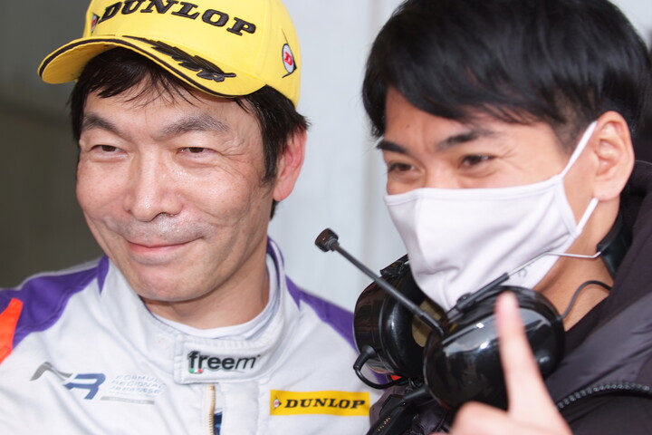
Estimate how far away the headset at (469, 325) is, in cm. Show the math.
Endpoints: (315, 239), (574, 303)
Actual size ~ 18.5 cm
Size in pixels = sqrt((574 - 315)**2 + (303 - 239)**2) = 267 px
Focal length ~ 1900 px
Distance from the camera = focal length * actual size / size in pixels = 1900 * 18.5 / 267 = 131.6 cm
